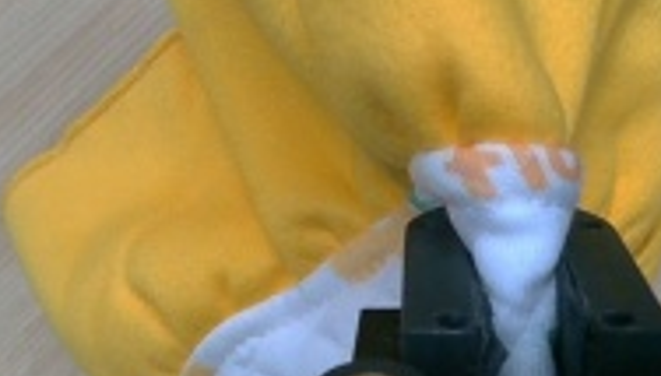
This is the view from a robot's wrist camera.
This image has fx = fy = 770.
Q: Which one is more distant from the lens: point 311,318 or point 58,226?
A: point 58,226
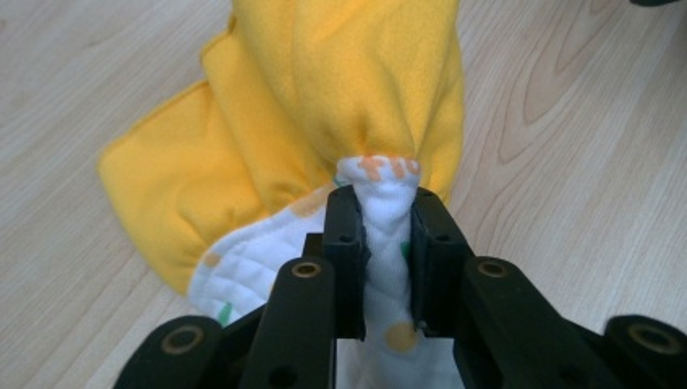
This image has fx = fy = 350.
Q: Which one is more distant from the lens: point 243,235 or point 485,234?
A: point 485,234
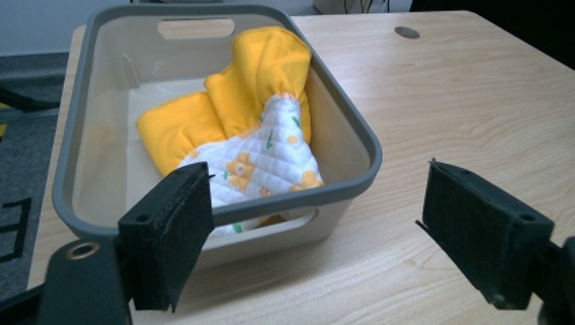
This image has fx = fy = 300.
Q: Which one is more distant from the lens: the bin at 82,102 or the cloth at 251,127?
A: cloth
